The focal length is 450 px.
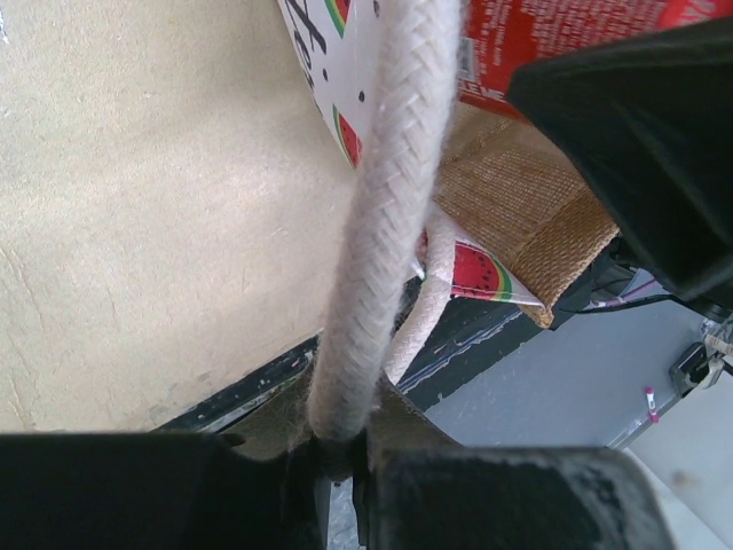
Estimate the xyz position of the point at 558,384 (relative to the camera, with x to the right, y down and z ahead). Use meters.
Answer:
(0.235, 0.133, 0.560)

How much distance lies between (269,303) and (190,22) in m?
0.163

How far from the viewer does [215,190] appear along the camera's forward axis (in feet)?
0.797

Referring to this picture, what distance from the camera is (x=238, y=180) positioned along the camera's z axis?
247 millimetres

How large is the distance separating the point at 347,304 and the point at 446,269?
97 millimetres

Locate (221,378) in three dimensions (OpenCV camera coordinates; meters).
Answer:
(-0.103, 0.068, 0.303)

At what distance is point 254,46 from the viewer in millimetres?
220

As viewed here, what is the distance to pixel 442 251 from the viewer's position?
169mm

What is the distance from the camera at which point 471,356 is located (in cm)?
42.9

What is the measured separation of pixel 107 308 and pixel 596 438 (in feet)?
2.474

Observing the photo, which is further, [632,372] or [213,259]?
[632,372]

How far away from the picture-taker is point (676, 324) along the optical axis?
680 millimetres

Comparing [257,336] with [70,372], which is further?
[257,336]

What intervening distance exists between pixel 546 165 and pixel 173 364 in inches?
9.69

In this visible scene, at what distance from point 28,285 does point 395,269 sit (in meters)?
0.227

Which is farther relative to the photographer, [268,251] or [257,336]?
[257,336]

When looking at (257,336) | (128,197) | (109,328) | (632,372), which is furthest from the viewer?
(632,372)

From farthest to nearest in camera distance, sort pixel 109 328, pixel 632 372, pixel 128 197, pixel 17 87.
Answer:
pixel 632 372 → pixel 109 328 → pixel 128 197 → pixel 17 87

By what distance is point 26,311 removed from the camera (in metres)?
0.222

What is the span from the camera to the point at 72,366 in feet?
0.808

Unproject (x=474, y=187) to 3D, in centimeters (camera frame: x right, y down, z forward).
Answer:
(5.5, -4.9, 24.0)

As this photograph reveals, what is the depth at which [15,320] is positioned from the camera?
0.221 meters

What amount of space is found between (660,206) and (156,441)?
133mm
